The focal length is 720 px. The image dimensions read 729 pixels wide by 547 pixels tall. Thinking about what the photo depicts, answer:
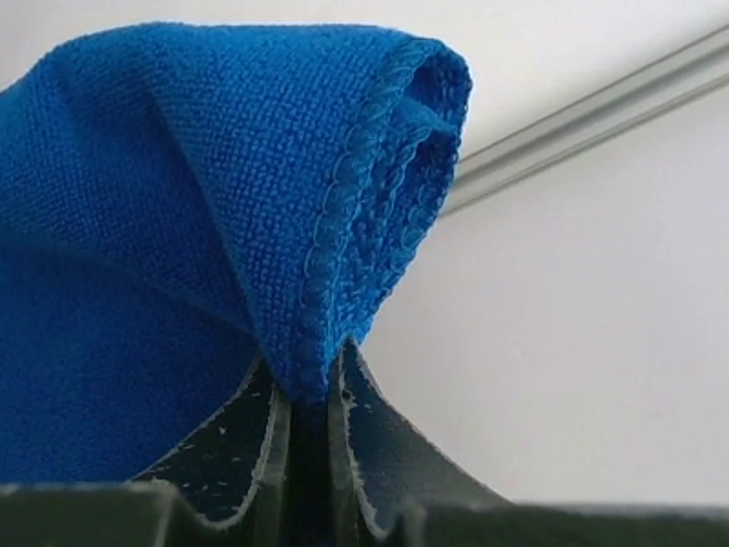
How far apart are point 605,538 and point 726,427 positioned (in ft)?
1.736

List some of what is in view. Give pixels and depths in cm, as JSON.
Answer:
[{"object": "blue towel", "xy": [113, 227], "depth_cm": 13.7}]

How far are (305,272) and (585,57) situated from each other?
39.2 centimetres

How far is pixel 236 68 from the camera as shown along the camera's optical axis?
0.120 m

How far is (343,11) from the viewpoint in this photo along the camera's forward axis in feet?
1.002

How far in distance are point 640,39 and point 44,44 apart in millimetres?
352

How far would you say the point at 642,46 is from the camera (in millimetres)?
458

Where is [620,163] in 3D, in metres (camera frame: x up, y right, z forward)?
(0.082, 0.189, 0.533)

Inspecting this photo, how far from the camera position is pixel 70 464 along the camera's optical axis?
0.154 meters

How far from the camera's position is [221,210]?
4.52 inches

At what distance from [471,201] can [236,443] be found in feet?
1.702

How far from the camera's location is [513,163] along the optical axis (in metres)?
0.557

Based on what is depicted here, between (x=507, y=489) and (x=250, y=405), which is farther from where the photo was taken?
(x=507, y=489)

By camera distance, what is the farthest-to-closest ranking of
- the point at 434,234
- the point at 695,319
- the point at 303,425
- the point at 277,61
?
the point at 434,234
the point at 695,319
the point at 277,61
the point at 303,425

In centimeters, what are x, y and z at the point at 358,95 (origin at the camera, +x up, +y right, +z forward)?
(2.9, -0.1, 11.5)

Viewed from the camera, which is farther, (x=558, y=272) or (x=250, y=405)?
(x=558, y=272)

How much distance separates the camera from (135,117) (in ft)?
0.435

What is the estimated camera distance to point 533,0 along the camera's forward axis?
1.155 ft
